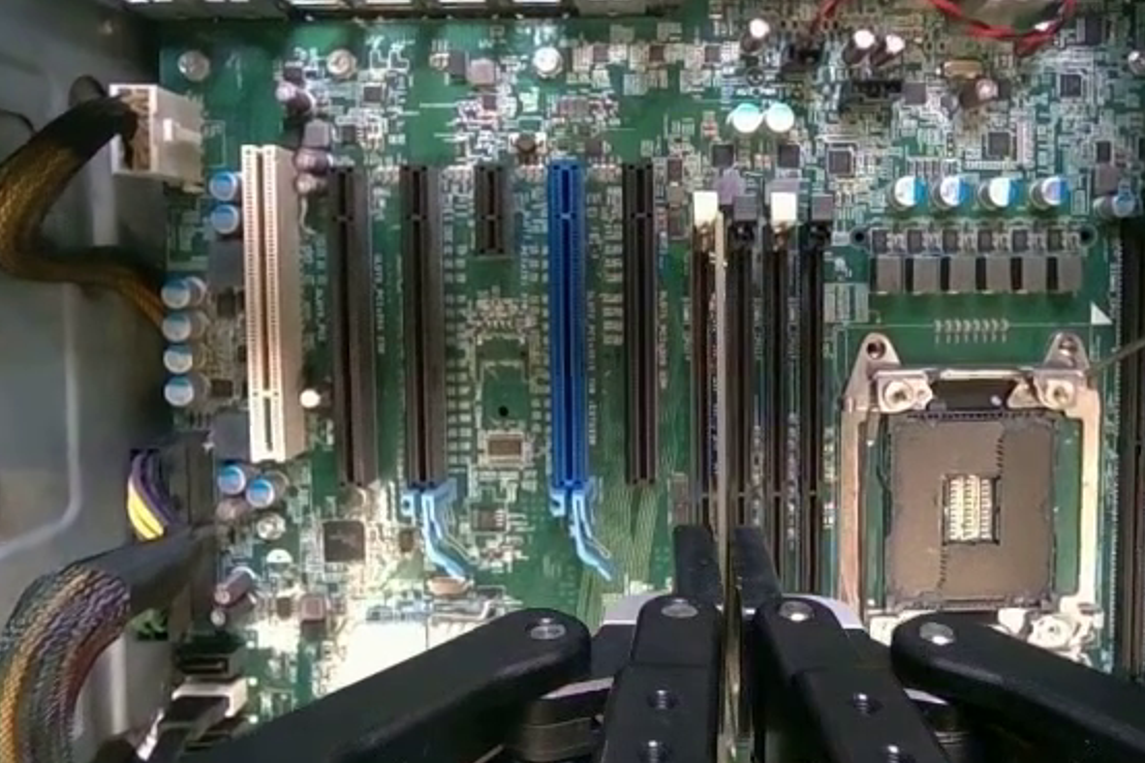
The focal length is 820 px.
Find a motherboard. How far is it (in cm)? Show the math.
Location: (556, 290)
Edges: (168, 354), (1127, 295)
Size in pixels = √((1127 − 168)² + (354 − 295)²) = 961 px
Physical size ≈ 27.2 cm
Distance = focal length × physical size ÷ size in pixels = 820 × 27.2 ÷ 961 = 23.2 cm
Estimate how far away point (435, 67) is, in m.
0.229
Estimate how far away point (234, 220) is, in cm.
22.1
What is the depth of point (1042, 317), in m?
0.234
